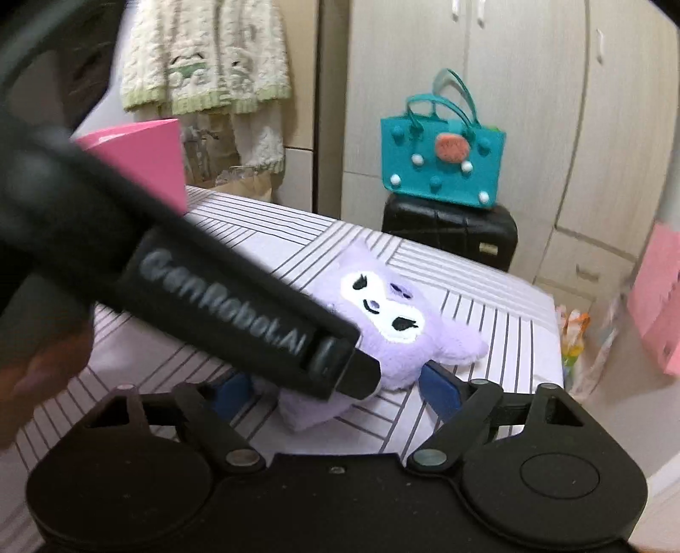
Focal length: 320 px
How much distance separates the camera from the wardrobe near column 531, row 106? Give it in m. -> The camera is 0.608 m from the wardrobe near column 531, row 106.
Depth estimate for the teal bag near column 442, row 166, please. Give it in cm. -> Depth: 66.8 cm.
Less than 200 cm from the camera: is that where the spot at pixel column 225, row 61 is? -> yes
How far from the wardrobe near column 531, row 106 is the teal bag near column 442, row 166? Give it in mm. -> They're about 339 mm apart.
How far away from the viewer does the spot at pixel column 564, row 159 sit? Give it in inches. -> Its depth is about 25.1 in.
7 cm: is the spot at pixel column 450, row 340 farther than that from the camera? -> yes
